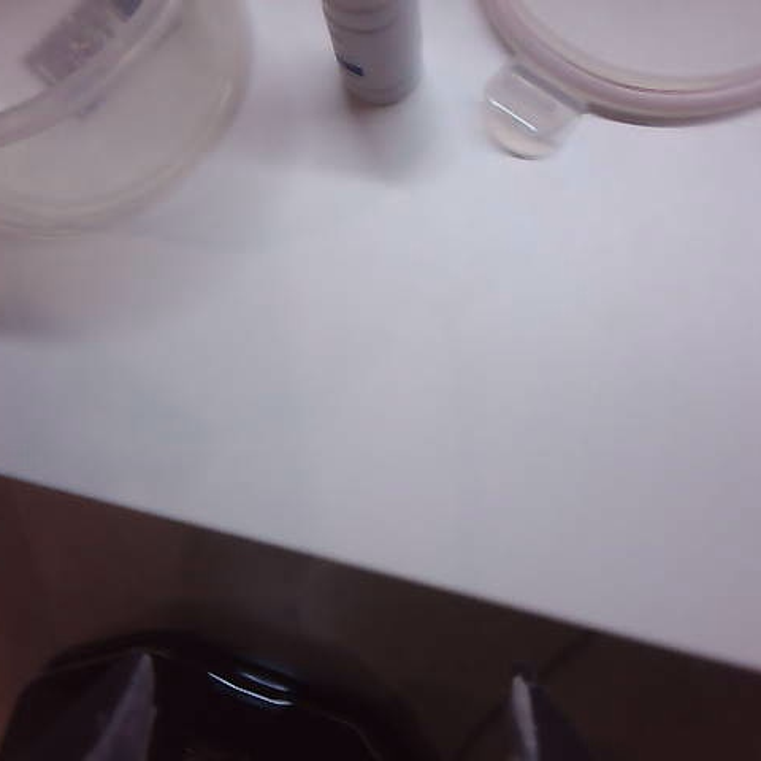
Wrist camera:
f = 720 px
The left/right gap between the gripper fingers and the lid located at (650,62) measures 0.099 metres to the right.
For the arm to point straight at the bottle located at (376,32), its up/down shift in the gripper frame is 0.055 metres up.
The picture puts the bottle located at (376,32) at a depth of 0.234 metres.
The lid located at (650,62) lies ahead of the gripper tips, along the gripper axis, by 0.229 metres.
